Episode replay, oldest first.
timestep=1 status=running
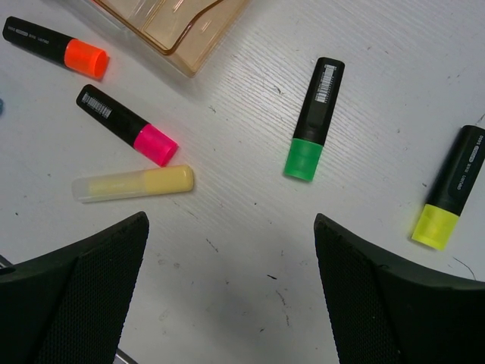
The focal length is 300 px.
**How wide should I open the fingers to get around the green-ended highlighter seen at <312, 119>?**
2.7 cm.

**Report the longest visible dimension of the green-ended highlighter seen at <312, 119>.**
10.5 cm.

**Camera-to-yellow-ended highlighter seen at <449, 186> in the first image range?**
23.9 cm.

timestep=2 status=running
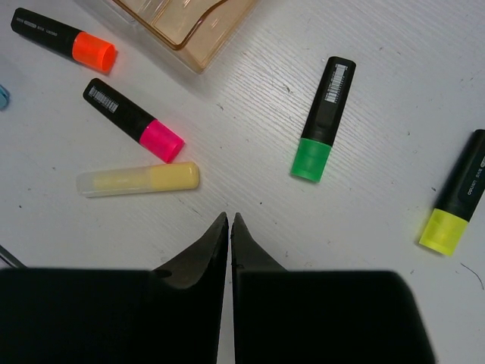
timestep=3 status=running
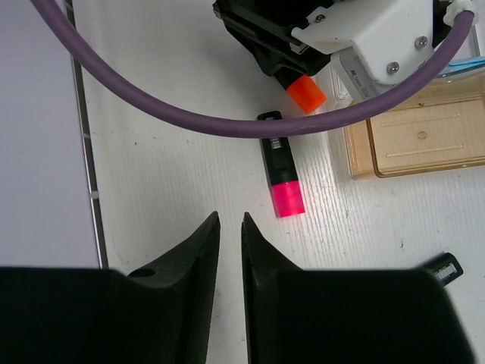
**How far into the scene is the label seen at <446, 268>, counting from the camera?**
27.6 cm.

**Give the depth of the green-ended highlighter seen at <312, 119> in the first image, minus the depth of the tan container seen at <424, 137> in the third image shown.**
-4.9 cm.

